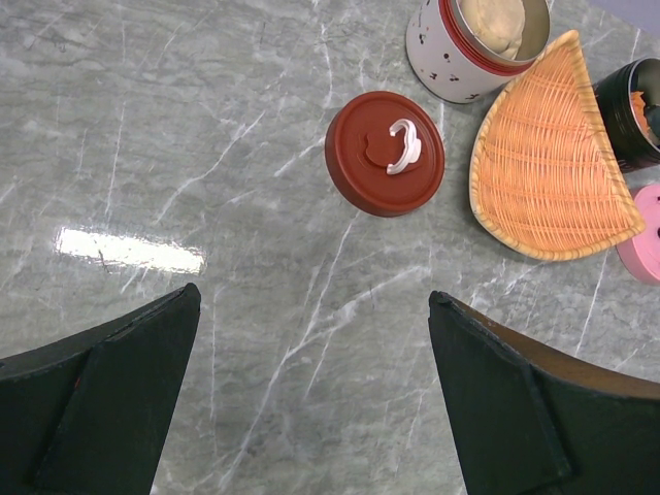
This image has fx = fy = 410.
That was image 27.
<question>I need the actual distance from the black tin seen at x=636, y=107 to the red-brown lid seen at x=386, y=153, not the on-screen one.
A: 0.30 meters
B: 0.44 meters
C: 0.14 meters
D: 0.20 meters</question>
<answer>A</answer>
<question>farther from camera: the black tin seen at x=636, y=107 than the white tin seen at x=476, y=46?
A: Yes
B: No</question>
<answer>A</answer>
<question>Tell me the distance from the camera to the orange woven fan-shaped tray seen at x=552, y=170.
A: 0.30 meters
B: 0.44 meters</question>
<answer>B</answer>
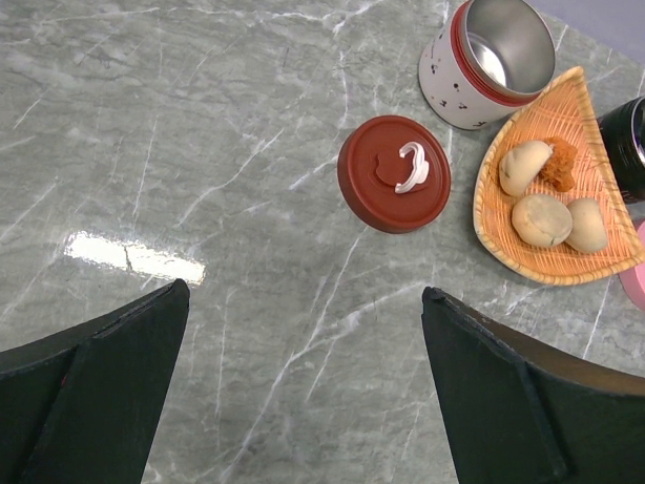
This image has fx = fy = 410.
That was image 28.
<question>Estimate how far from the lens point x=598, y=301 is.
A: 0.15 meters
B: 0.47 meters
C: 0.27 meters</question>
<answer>B</answer>
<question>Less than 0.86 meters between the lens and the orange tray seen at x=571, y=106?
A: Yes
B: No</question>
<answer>A</answer>
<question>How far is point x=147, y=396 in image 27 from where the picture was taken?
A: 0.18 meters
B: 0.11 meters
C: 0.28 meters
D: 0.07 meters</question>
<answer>B</answer>
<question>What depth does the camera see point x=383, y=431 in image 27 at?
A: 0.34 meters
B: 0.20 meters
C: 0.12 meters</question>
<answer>A</answer>
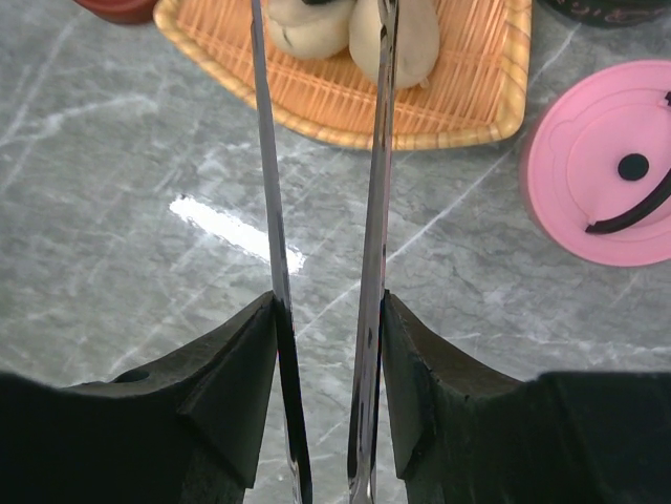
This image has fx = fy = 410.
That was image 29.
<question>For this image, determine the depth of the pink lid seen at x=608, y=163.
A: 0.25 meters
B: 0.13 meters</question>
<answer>A</answer>
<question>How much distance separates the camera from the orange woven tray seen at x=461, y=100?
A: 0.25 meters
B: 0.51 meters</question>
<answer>A</answer>
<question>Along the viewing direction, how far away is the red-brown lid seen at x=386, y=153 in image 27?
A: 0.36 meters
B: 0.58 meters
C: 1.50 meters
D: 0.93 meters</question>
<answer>A</answer>
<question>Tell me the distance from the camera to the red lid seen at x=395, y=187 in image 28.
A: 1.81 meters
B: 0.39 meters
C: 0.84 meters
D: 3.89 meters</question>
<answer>B</answer>
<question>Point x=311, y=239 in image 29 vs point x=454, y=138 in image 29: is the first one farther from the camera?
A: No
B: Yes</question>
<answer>B</answer>
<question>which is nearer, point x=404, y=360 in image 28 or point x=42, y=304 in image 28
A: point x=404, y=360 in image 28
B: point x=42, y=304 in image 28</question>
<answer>B</answer>
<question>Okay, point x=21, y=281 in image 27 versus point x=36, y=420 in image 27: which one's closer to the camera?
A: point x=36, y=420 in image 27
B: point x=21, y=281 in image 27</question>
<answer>A</answer>
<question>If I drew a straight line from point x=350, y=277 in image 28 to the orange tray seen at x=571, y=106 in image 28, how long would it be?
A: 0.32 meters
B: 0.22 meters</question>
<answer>A</answer>
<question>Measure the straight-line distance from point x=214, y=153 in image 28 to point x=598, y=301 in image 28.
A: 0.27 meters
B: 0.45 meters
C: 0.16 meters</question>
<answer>B</answer>
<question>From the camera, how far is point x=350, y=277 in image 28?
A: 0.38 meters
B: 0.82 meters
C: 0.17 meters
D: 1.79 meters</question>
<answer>A</answer>
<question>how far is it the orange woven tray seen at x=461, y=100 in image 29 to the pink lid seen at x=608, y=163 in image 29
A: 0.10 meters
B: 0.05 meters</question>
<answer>A</answer>
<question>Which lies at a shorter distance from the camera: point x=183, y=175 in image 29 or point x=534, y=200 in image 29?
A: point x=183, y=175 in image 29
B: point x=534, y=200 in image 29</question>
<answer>B</answer>
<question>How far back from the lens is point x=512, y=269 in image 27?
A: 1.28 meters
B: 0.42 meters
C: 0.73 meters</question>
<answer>B</answer>
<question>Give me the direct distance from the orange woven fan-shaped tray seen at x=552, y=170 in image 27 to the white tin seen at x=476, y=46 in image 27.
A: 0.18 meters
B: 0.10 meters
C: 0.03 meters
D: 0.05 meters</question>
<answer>A</answer>
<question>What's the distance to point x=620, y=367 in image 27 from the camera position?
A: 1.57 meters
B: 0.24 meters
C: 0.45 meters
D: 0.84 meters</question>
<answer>C</answer>
